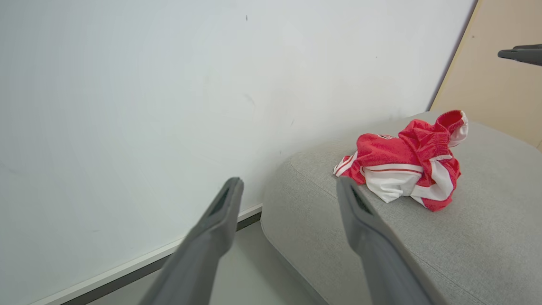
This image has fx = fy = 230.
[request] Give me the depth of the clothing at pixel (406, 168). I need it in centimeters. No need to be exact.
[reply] 40cm
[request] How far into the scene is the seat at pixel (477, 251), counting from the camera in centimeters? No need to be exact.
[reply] 33cm
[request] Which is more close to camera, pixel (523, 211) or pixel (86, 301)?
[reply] Pixel (523, 211)
